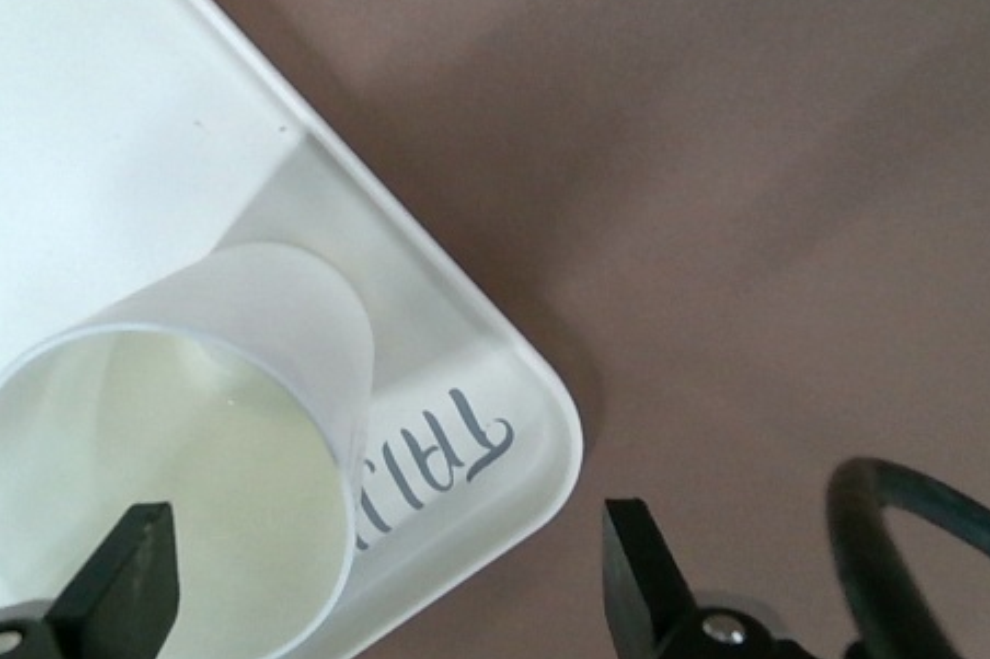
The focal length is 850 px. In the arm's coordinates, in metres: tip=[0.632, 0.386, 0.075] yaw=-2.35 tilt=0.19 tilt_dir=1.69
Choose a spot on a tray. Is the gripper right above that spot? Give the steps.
Tray: pixel (25, 106)
Spot straight below the gripper: (433, 362)
Error right in the image ≈ -0.107 m
Error up in the image ≈ 0.071 m
Image right, in the arm's axes = (cos(yaw), sin(yaw)) = (cos(-2.35), sin(-2.35)) = (-0.703, -0.711)
Image up, in the arm's axes = (-sin(yaw), cos(yaw)) = (0.711, -0.703)
Move = error right · image right + error up · image up = -0.107 · (-0.703, -0.711) + 0.071 · (0.711, -0.703) = (0.126, 0.026) m
Target = tip + move = (0.632, 0.386) + (0.126, 0.026) = (0.758, 0.412) m
Distance to move = √(0.126² + 0.026²) = 0.129 m
Lined up (within 0.02 m)? 0.129 ≥ 0.02, so no
